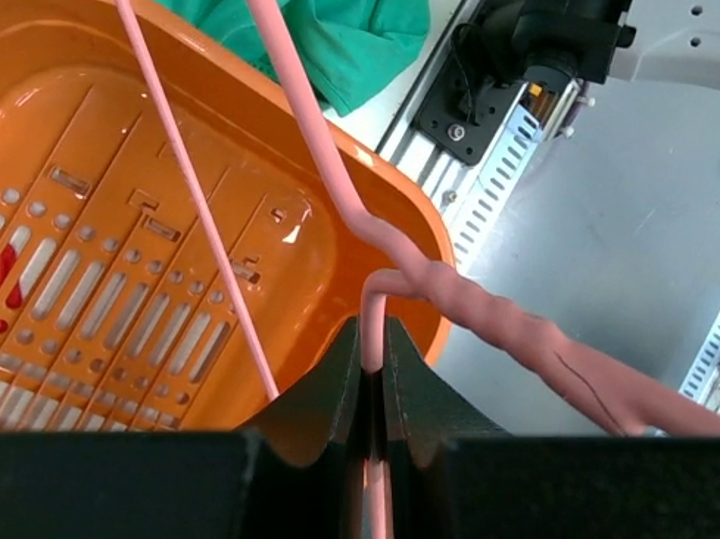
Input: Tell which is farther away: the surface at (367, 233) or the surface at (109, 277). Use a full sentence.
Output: When the surface at (367, 233) and the surface at (109, 277) are compared by camera distance, the farther is the surface at (109, 277).
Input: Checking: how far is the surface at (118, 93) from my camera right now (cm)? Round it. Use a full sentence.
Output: The range from the camera to the surface at (118, 93) is 36 centimeters.
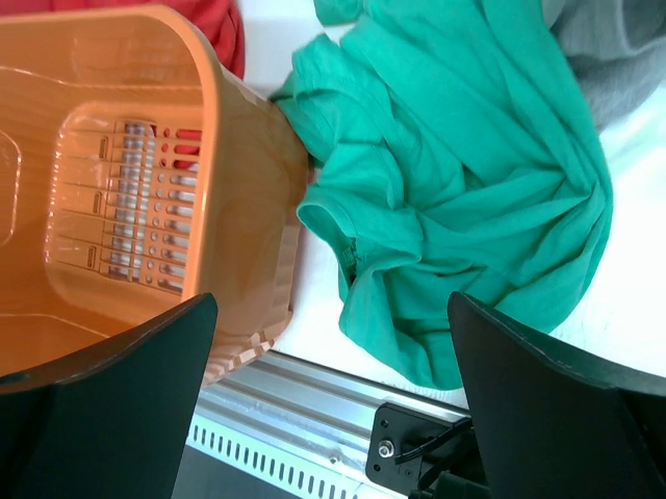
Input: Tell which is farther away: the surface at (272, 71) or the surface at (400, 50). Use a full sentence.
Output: When the surface at (272, 71) and the surface at (400, 50) are compared by camera distance, the farther is the surface at (272, 71).
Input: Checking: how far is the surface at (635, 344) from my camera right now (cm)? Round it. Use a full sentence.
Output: The range from the camera to the surface at (635, 344) is 28 centimeters.
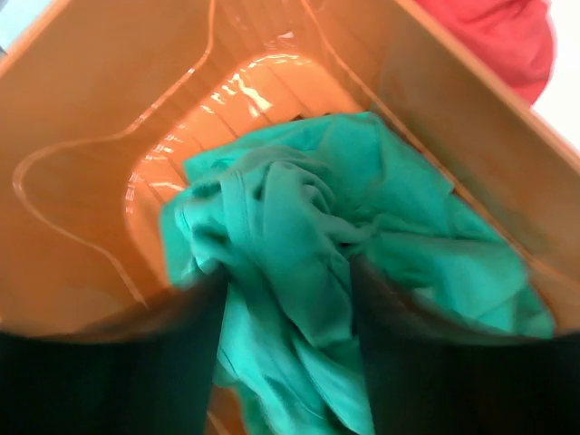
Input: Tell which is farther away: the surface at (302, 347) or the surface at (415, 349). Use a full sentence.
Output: When the surface at (302, 347) and the surface at (415, 349) are compared by camera distance, the farther is the surface at (302, 347).
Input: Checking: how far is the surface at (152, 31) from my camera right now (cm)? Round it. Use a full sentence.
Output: The range from the camera to the surface at (152, 31) is 24 centimeters.
